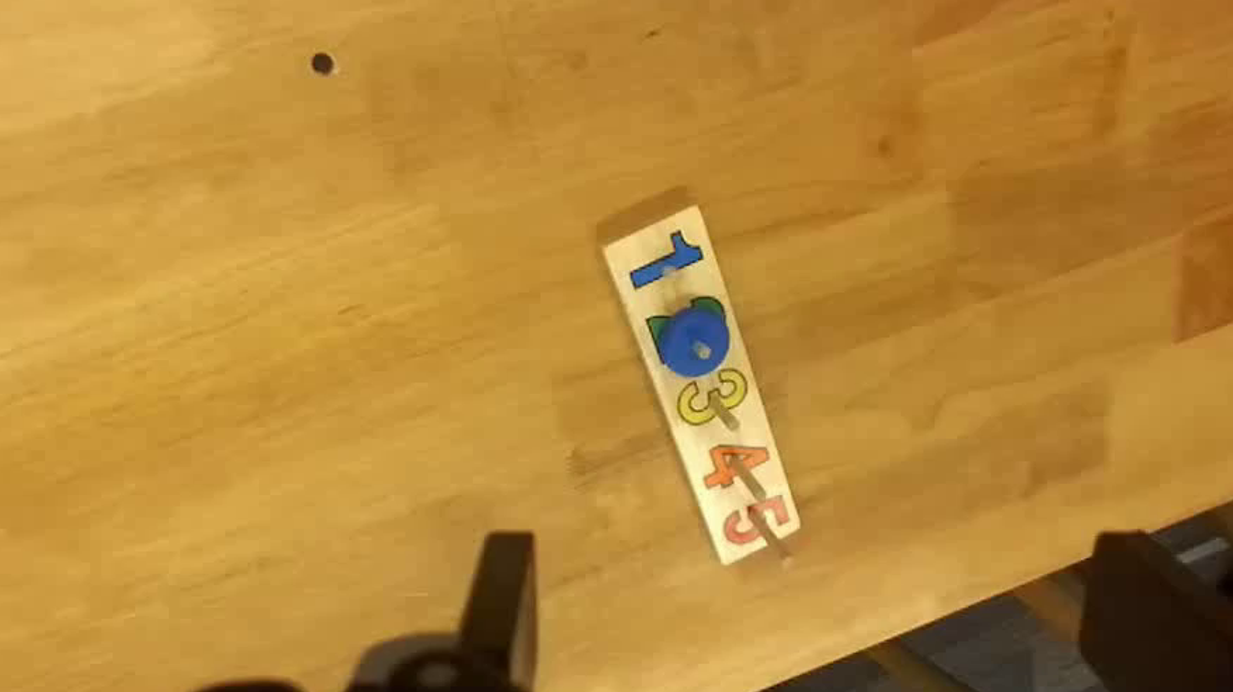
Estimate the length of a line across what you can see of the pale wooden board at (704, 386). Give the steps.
Actual size ≈ 5.5 cm
Opposite edges: (659, 403), (753, 369)
Apparent size = sqrt((753 - 659)^2 + (403 - 369)^2) = 100 px
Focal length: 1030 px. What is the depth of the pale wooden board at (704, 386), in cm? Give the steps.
Distance = focal length * actual size / apparent size = 1030 * 5.5 / 100 = 56.6 cm
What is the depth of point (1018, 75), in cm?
54.1
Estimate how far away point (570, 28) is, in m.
0.472
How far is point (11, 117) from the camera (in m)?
0.427
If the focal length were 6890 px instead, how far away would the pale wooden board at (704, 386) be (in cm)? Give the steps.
Distance = focal length * actual size / apparent size = 6890 * 5.5 / 100 = 378.9 cm
